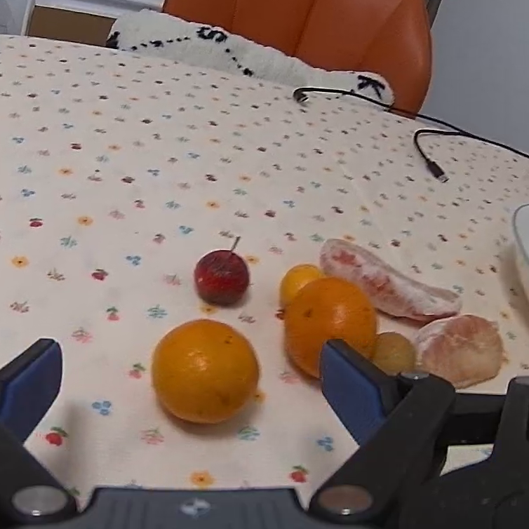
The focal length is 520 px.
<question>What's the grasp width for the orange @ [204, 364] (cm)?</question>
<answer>Approximately 3.8 cm.</answer>
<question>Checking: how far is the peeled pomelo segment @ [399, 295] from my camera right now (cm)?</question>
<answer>Approximately 25.4 cm.</answer>
